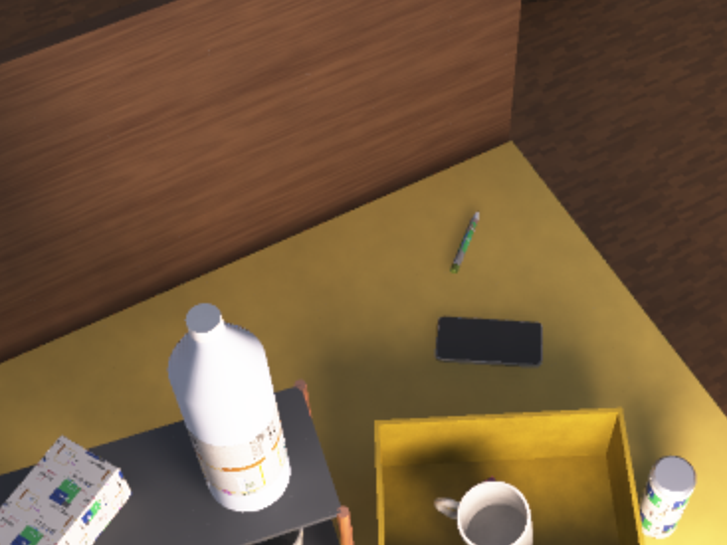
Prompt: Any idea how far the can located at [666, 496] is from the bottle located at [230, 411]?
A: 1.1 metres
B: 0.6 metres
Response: B: 0.6 metres

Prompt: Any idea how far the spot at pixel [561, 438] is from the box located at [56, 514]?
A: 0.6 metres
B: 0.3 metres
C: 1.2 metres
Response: A: 0.6 metres

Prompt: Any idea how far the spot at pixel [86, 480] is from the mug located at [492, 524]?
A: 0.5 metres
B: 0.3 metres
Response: A: 0.5 metres

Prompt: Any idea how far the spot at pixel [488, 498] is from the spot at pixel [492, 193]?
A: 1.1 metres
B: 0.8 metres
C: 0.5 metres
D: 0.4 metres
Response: C: 0.5 metres

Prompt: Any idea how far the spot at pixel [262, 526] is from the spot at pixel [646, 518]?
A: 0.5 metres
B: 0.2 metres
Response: A: 0.5 metres

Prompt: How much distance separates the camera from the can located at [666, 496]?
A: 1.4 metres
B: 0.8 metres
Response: A: 1.4 metres

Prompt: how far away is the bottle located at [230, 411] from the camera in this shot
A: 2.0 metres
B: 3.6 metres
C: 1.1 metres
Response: C: 1.1 metres

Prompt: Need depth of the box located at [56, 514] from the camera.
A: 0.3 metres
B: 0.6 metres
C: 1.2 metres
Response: C: 1.2 metres

